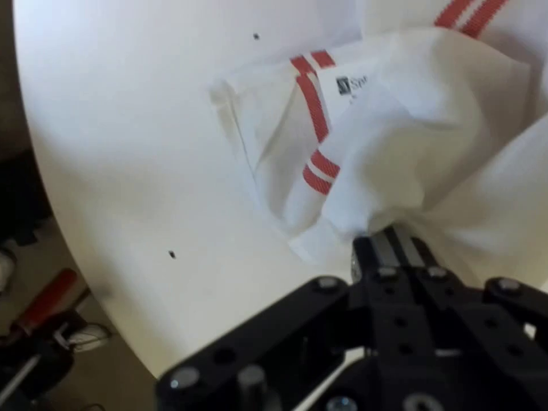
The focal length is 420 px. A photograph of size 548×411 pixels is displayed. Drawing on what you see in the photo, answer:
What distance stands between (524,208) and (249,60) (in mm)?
197

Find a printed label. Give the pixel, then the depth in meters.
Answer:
(347, 85), 0.258 meters

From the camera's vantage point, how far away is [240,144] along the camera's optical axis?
30.6 centimetres

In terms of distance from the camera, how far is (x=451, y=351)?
0.323 feet

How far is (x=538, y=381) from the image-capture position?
0.240 ft

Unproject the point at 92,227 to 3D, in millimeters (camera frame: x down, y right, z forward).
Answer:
(20, -161, 388)

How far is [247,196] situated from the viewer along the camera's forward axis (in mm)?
333

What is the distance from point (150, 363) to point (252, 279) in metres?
0.187

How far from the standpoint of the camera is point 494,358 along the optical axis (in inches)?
3.25

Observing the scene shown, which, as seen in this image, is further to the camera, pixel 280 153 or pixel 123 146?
pixel 123 146

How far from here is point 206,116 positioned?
0.309 meters

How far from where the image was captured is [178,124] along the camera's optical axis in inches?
12.53

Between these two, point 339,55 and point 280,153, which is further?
point 280,153

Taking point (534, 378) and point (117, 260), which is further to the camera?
point (117, 260)

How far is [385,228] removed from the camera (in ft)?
0.534

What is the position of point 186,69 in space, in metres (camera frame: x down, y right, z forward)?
(-0.094, -0.060, 0.296)

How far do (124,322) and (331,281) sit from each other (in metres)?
0.383

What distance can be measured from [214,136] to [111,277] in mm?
192
